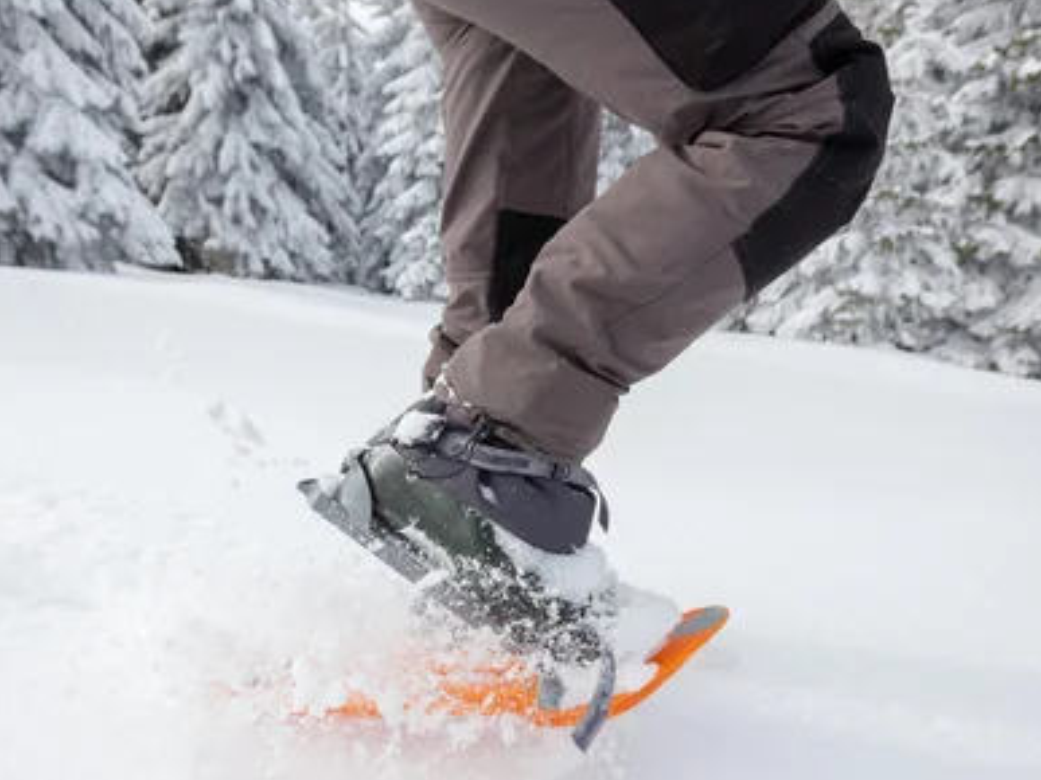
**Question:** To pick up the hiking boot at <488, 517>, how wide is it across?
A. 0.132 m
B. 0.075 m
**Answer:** A

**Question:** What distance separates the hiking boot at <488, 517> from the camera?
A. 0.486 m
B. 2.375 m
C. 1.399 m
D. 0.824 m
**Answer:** D

